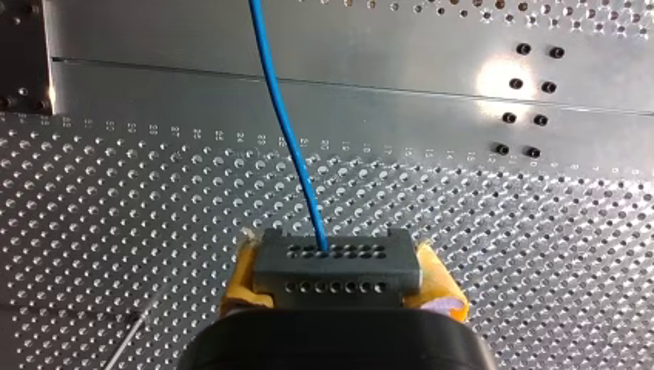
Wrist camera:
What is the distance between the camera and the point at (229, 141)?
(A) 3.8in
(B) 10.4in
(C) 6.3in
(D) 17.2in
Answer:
D
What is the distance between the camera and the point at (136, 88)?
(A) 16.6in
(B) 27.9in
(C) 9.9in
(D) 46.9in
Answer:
A
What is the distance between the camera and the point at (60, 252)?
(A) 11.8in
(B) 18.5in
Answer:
B
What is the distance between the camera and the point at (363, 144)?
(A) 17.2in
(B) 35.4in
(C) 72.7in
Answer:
A
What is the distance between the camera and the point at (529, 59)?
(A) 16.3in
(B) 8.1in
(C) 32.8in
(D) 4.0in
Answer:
A
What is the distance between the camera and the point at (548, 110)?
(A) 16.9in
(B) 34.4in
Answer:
A
